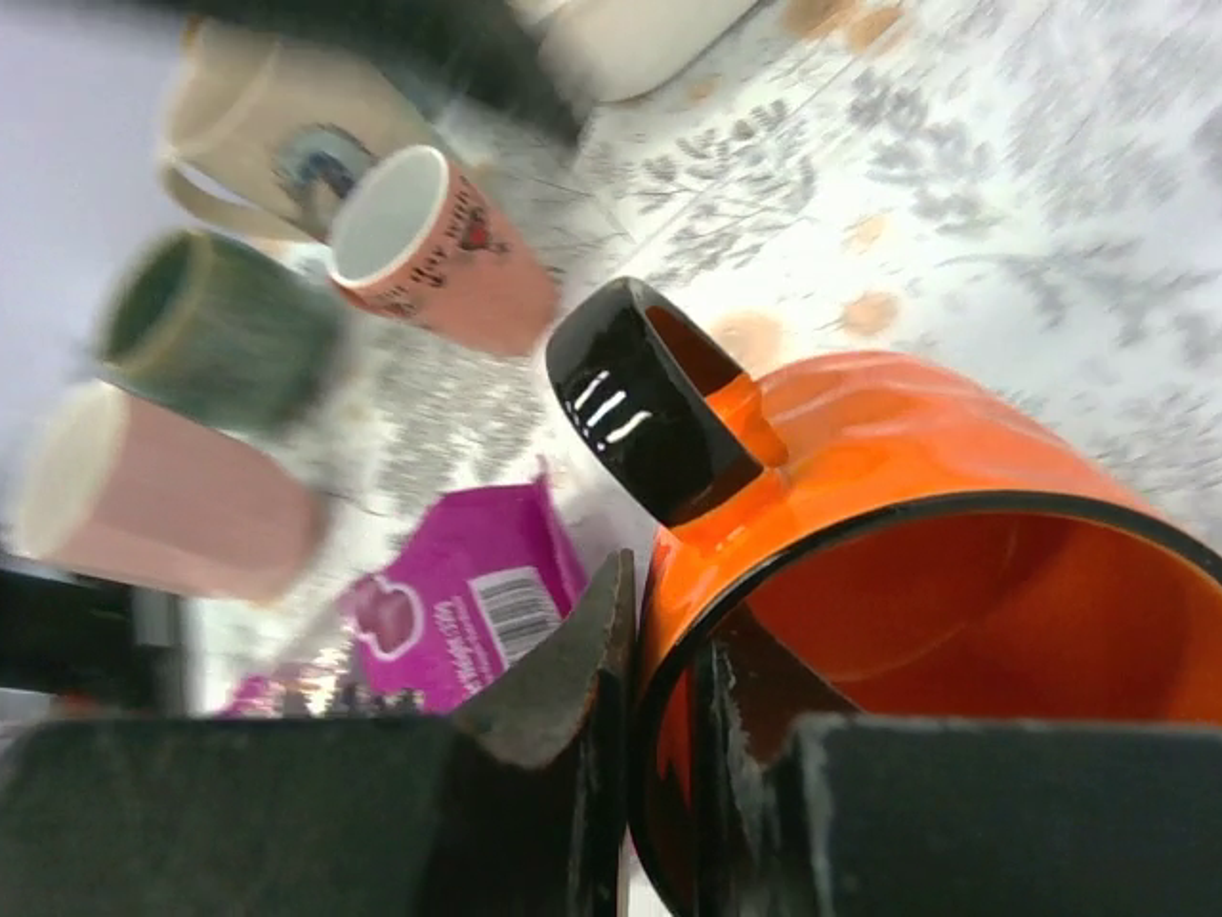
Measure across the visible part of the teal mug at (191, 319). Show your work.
True size ≈ 12.5 cm
Endpoints: (119, 287), (321, 378)
Size in pixels = √((321 - 119)² + (378 - 287)²) = 222 px
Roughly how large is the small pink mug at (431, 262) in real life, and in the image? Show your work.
True size ≈ 10.0 cm
Endpoints: (358, 184), (517, 354)
Size in pixels = √((517 - 358)² + (354 - 184)²) = 233 px
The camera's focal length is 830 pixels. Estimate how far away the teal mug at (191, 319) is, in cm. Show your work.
Depth = focal length × true size / size in pixels = 830 × 12.5 / 222 = 46.7 cm
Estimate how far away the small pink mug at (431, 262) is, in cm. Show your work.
Depth = focal length × true size / size in pixels = 830 × 10.0 / 233 = 35.6 cm
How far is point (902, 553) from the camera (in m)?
0.161
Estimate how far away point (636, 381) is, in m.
0.100
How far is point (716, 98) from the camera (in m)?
0.396
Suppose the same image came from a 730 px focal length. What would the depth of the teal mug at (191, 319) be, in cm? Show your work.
Depth = focal length × true size / size in pixels = 730 × 12.5 / 222 = 41.1 cm
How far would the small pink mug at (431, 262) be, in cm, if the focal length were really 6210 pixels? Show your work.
Depth = focal length × true size / size in pixels = 6210 × 10.0 / 233 = 266.5 cm
